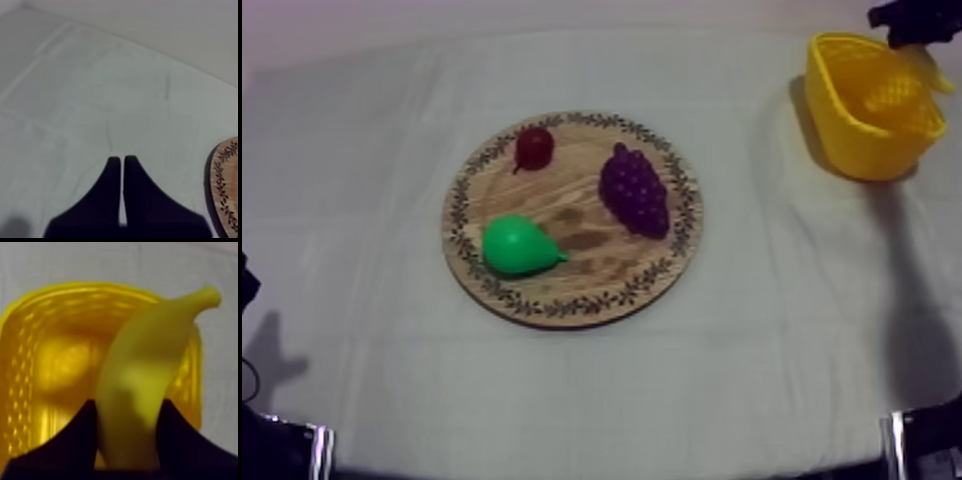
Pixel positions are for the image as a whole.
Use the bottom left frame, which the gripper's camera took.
Point (228, 397) is how far from the camera?
A) 32.1 cm
B) 21.0 cm
C) 13.8 cm

A

The open yellow basket seen at (28, 369) is how far from the camera?
A) 17.5 cm
B) 37.0 cm
C) 25.5 cm

C

Point (84, 290) is how far from the camera?
A) 21.3 cm
B) 41.8 cm
C) 10.8 cm

A

Point (216, 423) is how far from the camera?
A) 70.5 cm
B) 31.4 cm
C) 47.0 cm

B

Point (153, 285) is how far from the camera?
A) 32.6 cm
B) 17.1 cm

A

Point (87, 250) is how far from the camera?
A) 11.2 cm
B) 32.0 cm
C) 54.1 cm
D) 19.0 cm

B

Could you estimate how far point (44, 277) is from the camera?
A) 16.2 cm
B) 30.7 cm

B

